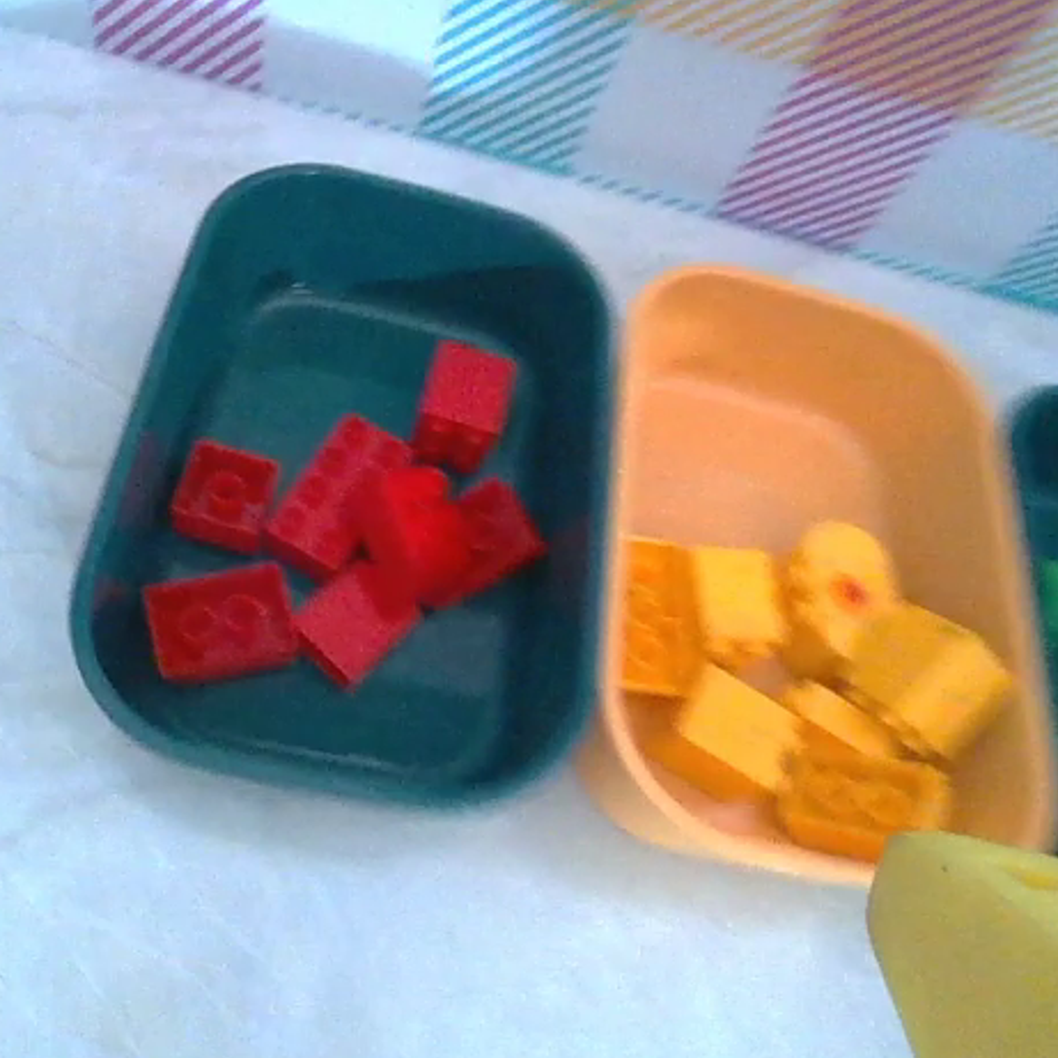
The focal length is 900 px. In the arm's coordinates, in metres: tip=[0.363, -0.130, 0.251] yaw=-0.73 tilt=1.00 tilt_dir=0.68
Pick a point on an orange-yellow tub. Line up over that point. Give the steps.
Orange-yellow tub: at (769, 428)
Spot straight below the gripper: (243, 1011)
Gap right in the image: about 0.228 m
Gap up in the image: about 0.249 m
Image right, in the arm's axes = (cos(yaw), sin(yaw)) = (cos(-0.73), sin(-0.73)) = (0.745, -0.667)
Image up, in the arm's axes = (-sin(yaw), cos(yaw)) = (0.667, 0.745)
Move = gap right * image right + gap up * image up = 0.228 * (0.745, -0.667) + 0.249 * (0.667, 0.745) = (0.336, 0.033) m
Target = tip + move = (0.363, -0.130) + (0.336, 0.033) = (0.699, -0.097) m
Length of the move = sqrt(0.336^2 + 0.033^2) = 0.338 m
Lined up before the move (within 0.02 m)? 0.338 >= 0.02, so no
